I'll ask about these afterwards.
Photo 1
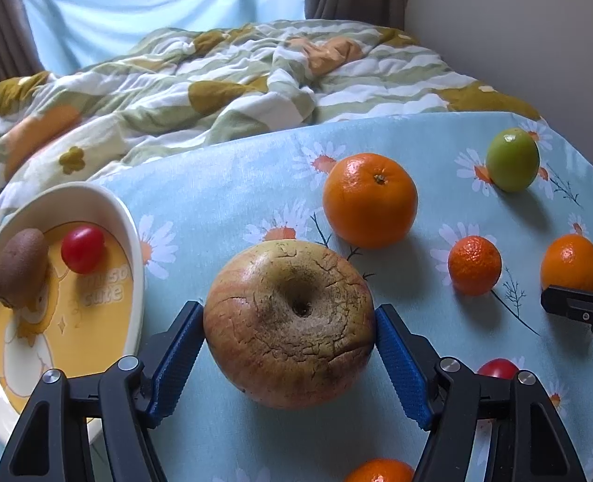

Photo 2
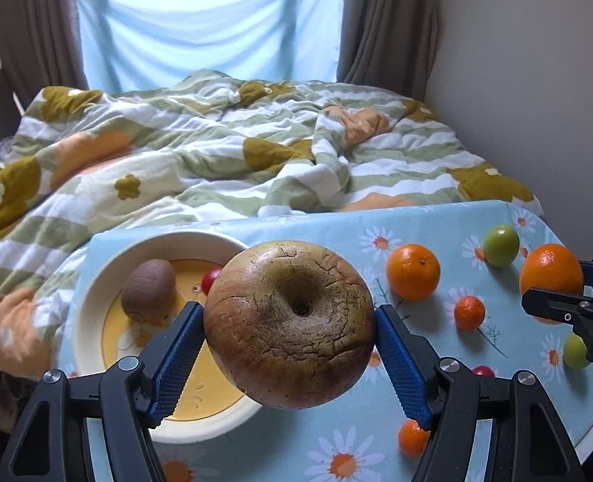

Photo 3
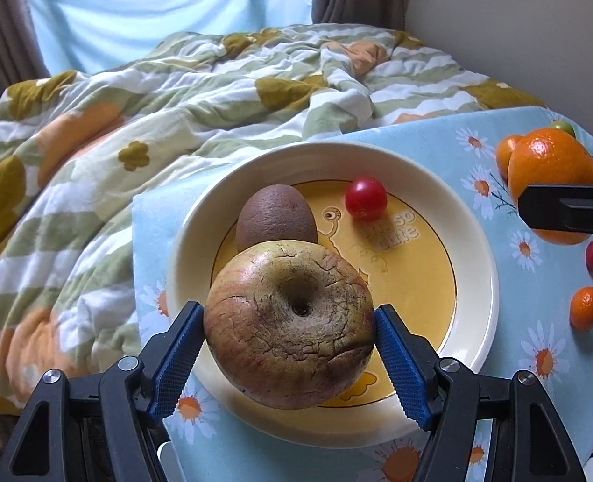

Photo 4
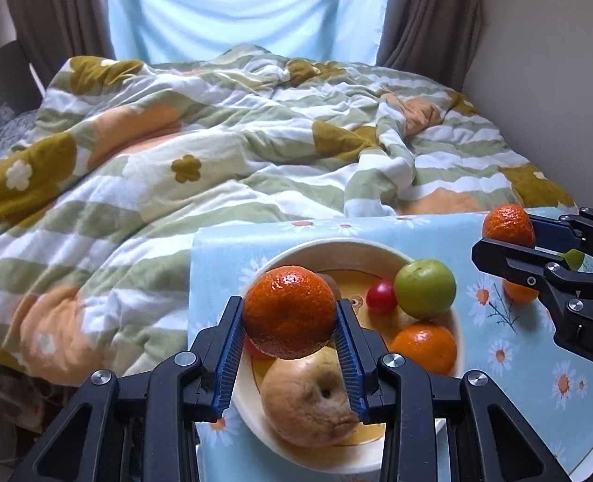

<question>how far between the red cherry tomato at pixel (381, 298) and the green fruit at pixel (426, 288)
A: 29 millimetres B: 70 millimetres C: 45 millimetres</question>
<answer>C</answer>
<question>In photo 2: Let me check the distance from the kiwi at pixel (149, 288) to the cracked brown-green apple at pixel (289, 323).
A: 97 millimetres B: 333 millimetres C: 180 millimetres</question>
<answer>C</answer>
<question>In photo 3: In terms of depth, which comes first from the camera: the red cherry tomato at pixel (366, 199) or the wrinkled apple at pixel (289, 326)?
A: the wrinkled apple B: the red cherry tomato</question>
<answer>A</answer>
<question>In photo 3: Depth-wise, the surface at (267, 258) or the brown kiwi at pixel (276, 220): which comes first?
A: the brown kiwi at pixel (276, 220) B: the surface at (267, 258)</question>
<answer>B</answer>
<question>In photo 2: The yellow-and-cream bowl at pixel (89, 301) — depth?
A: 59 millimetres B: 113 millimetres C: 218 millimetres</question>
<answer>C</answer>
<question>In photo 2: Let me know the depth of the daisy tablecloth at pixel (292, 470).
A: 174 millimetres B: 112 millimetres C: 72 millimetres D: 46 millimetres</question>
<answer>A</answer>
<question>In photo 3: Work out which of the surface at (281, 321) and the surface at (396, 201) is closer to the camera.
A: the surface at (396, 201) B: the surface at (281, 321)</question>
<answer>B</answer>
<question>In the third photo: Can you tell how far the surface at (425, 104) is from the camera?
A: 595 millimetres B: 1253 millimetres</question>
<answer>A</answer>
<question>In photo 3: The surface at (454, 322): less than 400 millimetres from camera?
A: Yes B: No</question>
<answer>A</answer>
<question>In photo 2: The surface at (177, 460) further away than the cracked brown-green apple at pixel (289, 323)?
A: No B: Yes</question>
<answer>B</answer>
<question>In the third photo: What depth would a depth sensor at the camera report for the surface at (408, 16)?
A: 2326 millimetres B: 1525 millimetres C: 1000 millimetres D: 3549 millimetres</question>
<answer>C</answer>
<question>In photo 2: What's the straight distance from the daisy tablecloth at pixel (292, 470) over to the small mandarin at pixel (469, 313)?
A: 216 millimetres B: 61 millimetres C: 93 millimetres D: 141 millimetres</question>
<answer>A</answer>
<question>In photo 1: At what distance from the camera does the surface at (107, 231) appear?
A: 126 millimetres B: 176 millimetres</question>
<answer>B</answer>
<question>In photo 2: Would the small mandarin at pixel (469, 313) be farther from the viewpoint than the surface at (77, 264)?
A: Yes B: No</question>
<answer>B</answer>
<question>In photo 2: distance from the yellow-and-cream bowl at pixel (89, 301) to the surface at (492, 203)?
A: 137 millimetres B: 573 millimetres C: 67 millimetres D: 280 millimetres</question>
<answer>B</answer>
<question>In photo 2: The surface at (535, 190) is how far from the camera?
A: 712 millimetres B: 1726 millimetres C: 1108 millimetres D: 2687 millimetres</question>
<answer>A</answer>
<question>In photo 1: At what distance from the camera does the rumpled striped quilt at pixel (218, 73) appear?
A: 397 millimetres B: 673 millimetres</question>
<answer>B</answer>
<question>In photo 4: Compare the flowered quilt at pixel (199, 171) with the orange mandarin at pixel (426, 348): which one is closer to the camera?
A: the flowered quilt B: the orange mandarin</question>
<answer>B</answer>
